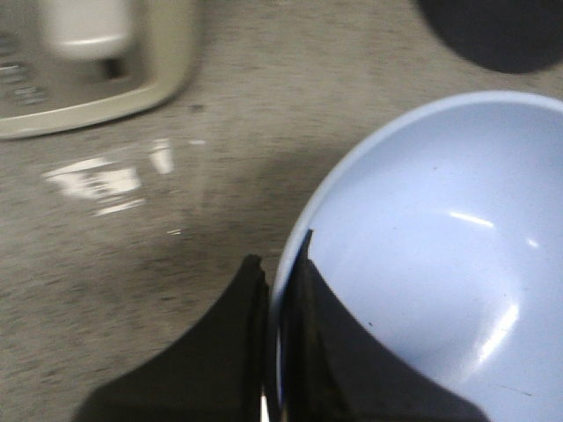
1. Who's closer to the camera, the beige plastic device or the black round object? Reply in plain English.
The closer one is the beige plastic device.
